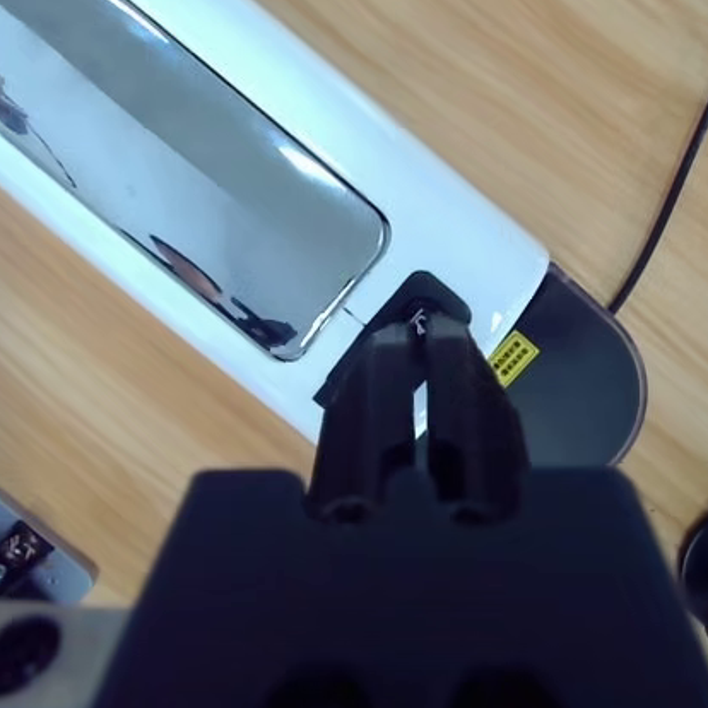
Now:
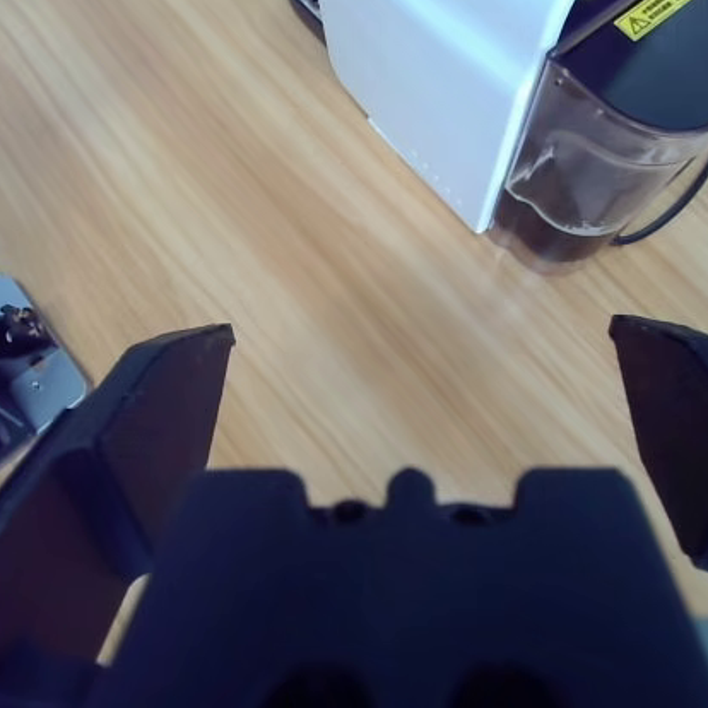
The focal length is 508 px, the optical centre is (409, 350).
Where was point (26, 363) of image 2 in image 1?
[35, 568]
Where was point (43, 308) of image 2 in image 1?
[29, 509]
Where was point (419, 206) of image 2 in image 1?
hidden
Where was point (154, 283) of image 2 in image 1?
[112, 474]
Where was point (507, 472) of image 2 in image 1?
hidden
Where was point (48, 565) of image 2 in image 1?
on the gripper
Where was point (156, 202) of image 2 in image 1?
[85, 397]
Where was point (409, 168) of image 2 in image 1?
hidden
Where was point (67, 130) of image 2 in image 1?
out of view
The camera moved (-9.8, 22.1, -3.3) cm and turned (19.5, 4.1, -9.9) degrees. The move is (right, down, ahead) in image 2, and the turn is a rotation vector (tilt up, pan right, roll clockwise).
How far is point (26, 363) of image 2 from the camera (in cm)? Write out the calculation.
Match in image 1: (35, 568)
Lens distortion: small
With the camera's turn undone = (35, 568) rotated by (-19.5, -4.1, 9.9) degrees = (-181, 742)
Disparity in y = 742 - 363 = 379 px
Pixels from centre = 742 - 350 = 392 px
Depth = (focal length * move down - pixels from centre * move ahead) / disparity = (508 * 22.1 - 392 * (-3.3)) / 379 = (11226.8 - (-1293.6)) / 379 = 12520.4 / 379 = 33.0 cm
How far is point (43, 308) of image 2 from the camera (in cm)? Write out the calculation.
Match in image 1: (29, 509)
Lens distortion: small
With the camera's turn undone = (29, 509) rotated by (-19.5, -4.1, 9.9) degrees = (-149, 654)
Disparity in y = 654 - 308 = 346 px
Pixels from centre = 654 - 350 = 304 px
Depth = (focal length * move down - pixels from centre * move ahead) / disparity = (508 * 22.1 - 304 * (-3.3)) / 346 = (11226.8 - (-1003.2)) / 346 = 12230 / 346 = 35.3 cm
